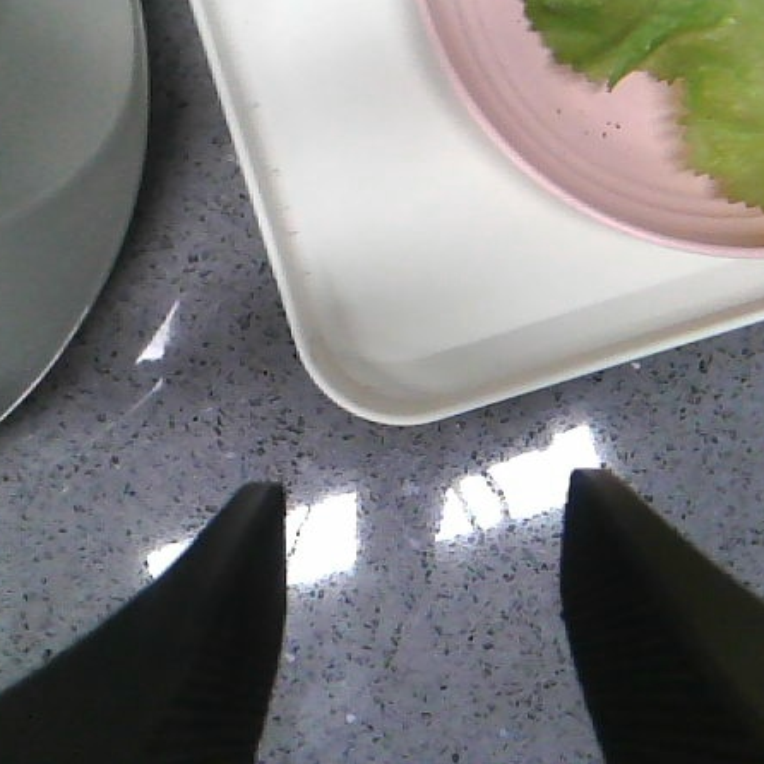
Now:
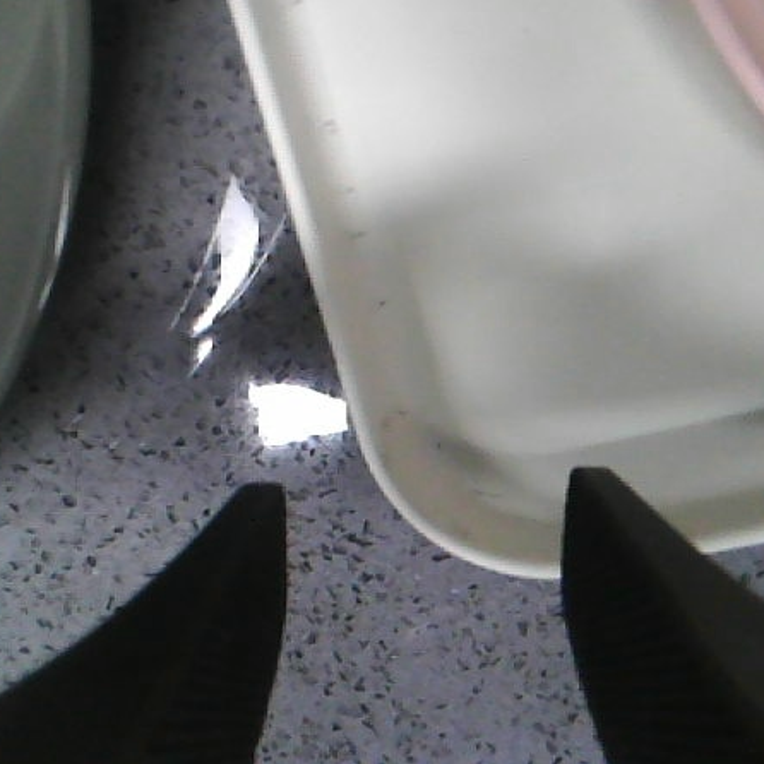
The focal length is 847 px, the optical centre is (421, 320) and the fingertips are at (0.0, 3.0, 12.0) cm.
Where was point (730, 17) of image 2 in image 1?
[481, 107]
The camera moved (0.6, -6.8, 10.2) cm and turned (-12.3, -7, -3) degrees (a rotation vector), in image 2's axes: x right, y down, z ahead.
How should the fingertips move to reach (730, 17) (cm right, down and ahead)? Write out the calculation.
In image 1: (481, 107)
Lens distortion: small
Without the rotation = (481, 107) rotated by (12.3, 7, 3) degrees = (614, -100)
Disparity in y = -100 - 17 = -117 px
Pixels from centre = -100 - 320 = -420 px
Depth = (focal length × move down - pixels from centre × move ahead) / disparity = (847 × (-6.8) - (-420) × 10.2) / (-117) = (-5759.6 - (-4284)) / (-117) = -1475.6 / (-117) = 12.6 cm
Right of the camera = (x - centre x) × depth / focal length = (730 - 421) × 12.6 / 847 = 4.6 cm
Down from the camera = (y - centre y) × depth / focal length = (17 - 320) × 12.6 / 847 = -4.5 cm
From the fingertips = (right, down, depth) - fingertips = (4.6, -4.5, 12.6) - (0.0, 3.0, 12.0) = (4.6, -7.5, 0.6) cm
Between the fingers? no
